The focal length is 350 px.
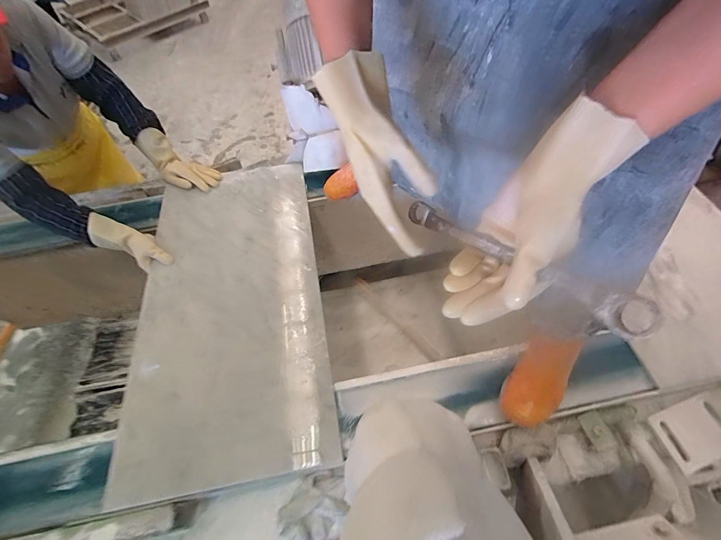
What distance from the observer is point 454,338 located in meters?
1.204

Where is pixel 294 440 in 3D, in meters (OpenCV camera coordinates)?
(-0.118, 0.305, 0.625)

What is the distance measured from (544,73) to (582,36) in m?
0.045

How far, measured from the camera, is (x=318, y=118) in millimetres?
943

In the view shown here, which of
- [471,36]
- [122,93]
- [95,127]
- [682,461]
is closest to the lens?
[471,36]

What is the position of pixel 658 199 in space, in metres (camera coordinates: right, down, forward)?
(0.313, -0.074, 0.367)

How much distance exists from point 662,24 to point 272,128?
8.849 feet

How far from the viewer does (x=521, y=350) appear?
692mm

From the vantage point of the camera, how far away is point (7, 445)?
1.345m

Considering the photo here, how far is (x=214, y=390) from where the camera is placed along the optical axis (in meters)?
0.674

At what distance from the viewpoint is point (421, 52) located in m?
0.496

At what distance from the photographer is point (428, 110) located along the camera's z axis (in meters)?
0.522

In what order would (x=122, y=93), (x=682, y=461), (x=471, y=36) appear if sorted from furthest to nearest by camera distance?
(x=122, y=93), (x=682, y=461), (x=471, y=36)

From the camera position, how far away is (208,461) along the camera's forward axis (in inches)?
23.55

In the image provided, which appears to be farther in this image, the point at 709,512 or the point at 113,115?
the point at 113,115

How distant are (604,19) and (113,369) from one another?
4.644 ft

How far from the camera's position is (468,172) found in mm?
559

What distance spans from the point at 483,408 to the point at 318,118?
80.6 centimetres

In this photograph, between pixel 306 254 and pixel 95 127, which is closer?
pixel 306 254

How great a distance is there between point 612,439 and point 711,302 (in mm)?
388

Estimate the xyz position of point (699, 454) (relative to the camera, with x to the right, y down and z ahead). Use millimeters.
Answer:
(610, 332, 627)

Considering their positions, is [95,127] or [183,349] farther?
[95,127]

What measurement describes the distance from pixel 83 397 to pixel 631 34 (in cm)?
145.7
